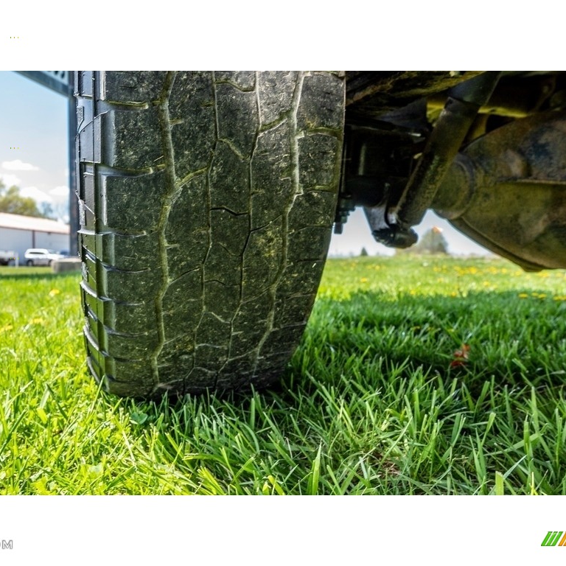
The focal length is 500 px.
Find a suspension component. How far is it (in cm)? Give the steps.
Position in the image: (435, 159)
Edge pixels: (389, 245), (484, 73)
Size in pixels = √((484 − 389)² + (245 − 73)²) = 196 px
Actual size ≈ 26.2 cm
Depth = focal length × actual size ÷ size in pixels = 500 × 26.2 ÷ 196 = 66.8 cm
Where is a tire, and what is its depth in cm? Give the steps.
Position in the image: (203, 223)
Edge pixels: (169, 393), (234, 74)
Size in pixels = √((234 − 169)² + (393 − 74)²) = 326 px
Actual size ≈ 33.5 cm
Depth = focal length × actual size ÷ size in pixels = 500 × 33.5 ÷ 326 = 51.4 cm
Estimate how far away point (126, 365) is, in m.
0.573
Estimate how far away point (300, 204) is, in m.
0.533
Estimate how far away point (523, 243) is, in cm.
91.6
